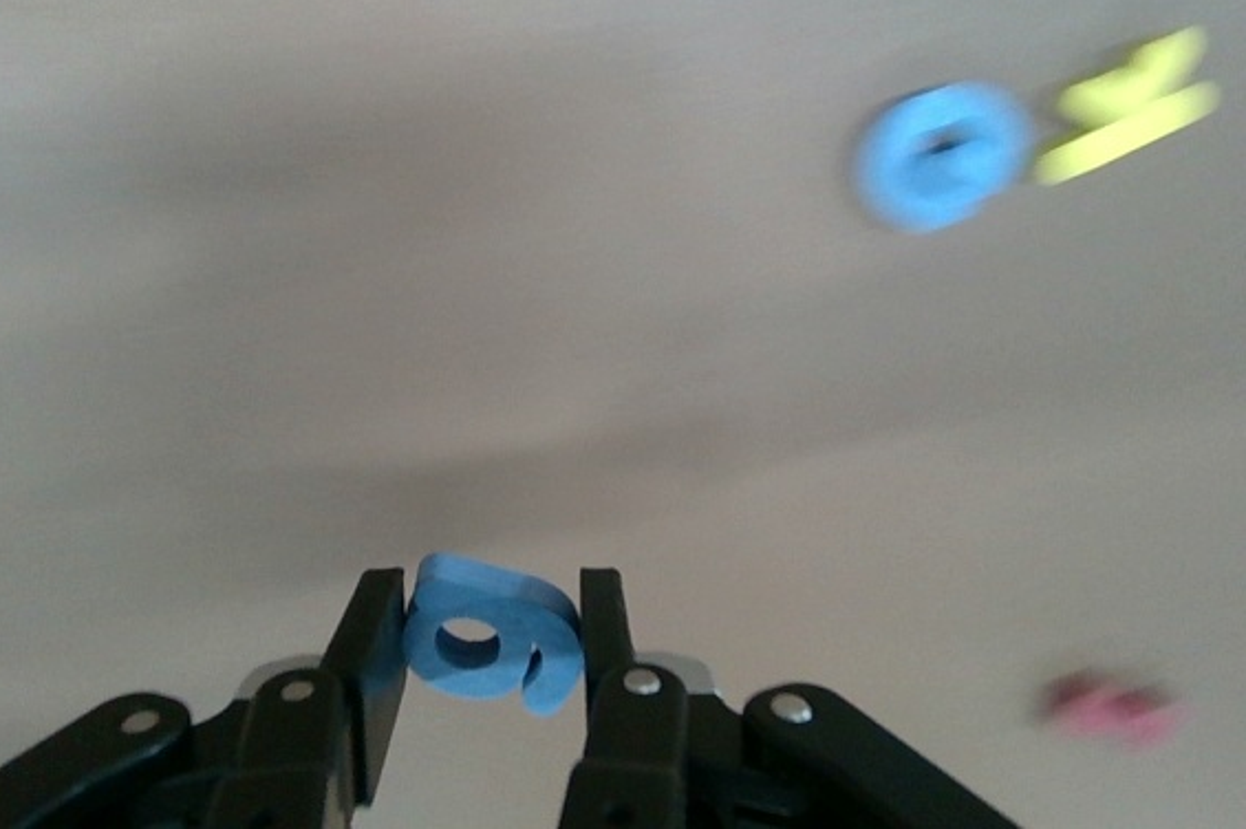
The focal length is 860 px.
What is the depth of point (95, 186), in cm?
20.0
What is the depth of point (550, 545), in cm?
23.5
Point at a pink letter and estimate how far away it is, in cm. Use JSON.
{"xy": [1108, 708], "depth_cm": 25.3}
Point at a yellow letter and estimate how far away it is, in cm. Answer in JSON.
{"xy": [1125, 106], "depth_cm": 19.5}
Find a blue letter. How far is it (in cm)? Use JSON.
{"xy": [497, 642], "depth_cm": 15.4}
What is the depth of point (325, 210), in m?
0.20
